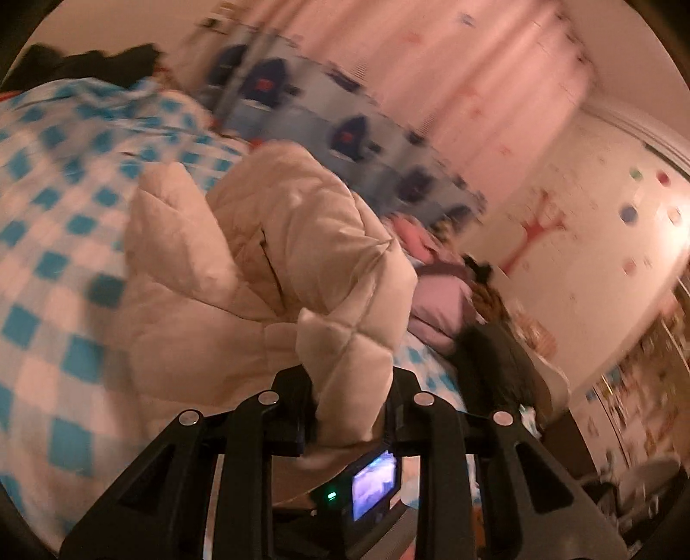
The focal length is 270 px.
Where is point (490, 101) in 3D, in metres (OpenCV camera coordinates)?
(0.769, -0.933, 0.983)

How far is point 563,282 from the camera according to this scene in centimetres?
118.9

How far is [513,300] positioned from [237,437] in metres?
1.724

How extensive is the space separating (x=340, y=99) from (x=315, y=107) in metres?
0.109

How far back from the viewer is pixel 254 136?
0.945m

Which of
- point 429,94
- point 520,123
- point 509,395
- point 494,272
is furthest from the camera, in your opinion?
point 494,272

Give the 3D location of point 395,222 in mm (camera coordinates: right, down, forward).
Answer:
(253, -285, 1259)

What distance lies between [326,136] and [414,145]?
0.420m

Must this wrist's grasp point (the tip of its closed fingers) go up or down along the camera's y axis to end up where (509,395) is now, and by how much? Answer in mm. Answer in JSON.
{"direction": "down", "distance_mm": 257}

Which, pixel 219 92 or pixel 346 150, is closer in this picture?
pixel 219 92

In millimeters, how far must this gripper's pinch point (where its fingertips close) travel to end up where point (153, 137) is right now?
758

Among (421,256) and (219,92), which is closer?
(219,92)

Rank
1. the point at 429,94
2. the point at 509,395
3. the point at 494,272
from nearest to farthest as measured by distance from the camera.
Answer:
the point at 509,395 < the point at 429,94 < the point at 494,272

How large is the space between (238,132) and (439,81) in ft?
3.057

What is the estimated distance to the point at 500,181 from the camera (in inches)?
54.79

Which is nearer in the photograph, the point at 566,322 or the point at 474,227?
the point at 566,322

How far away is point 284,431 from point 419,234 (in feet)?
4.139

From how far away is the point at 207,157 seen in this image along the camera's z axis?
66.2 cm

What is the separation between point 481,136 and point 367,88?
0.684 metres

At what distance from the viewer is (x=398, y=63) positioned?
0.832m

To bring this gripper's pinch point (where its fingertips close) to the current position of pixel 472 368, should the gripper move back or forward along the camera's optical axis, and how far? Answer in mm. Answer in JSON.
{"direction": "forward", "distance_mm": 486}

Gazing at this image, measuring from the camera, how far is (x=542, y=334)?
1219 millimetres

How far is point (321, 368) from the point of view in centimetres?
7.7

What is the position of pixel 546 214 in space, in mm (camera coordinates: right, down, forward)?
(1351, -436, 1338)

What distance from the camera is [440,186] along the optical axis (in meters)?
1.334

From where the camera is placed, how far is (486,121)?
3.503 ft

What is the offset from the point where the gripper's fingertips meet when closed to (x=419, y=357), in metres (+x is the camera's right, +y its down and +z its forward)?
(0.190, 0.156, 0.488)
